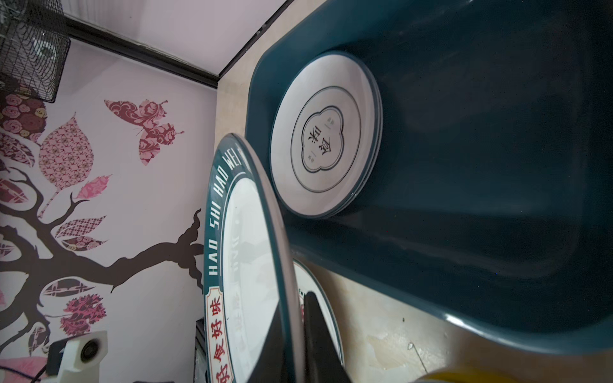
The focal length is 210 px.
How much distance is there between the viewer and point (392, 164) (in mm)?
224

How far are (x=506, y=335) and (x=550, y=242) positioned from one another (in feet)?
0.261

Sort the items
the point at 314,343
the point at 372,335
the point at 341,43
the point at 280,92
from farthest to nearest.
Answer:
the point at 280,92 > the point at 341,43 > the point at 372,335 > the point at 314,343

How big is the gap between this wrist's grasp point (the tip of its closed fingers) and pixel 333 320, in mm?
189

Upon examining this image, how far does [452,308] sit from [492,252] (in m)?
0.070

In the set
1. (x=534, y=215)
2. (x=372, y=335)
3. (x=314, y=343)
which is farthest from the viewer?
(x=372, y=335)

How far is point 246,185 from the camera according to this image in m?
0.165

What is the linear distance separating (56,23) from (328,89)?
605 millimetres

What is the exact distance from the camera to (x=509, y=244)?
15.5 cm

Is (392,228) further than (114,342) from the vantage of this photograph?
No

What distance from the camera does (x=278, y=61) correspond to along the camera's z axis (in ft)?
1.018

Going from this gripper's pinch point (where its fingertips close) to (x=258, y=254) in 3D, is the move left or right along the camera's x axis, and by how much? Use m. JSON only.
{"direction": "left", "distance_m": 0.029}

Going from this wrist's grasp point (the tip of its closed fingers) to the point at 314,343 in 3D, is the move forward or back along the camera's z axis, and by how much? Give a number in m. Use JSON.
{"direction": "back", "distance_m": 0.029}

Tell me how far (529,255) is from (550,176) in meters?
0.052

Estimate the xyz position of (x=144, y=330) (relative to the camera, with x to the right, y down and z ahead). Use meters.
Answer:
(-0.426, 0.385, 0.593)

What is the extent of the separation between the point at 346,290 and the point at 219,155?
0.681 feet

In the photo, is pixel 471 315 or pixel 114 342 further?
pixel 114 342

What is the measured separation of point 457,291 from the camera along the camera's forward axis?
0.141 m

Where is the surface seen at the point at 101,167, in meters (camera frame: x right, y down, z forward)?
(-0.503, -0.034, 0.546)

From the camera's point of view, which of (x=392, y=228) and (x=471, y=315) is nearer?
(x=471, y=315)

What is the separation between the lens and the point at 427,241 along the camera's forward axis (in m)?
0.195

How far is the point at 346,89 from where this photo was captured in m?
0.242

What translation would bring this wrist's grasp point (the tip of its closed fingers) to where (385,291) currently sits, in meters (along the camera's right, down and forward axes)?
(0.063, 0.023, 0.059)

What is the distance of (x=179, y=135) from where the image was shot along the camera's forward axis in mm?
664

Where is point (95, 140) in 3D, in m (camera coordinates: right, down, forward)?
(-0.512, -0.097, 0.540)

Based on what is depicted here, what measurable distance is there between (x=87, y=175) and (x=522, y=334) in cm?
76.3

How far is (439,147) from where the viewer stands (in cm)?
19.4
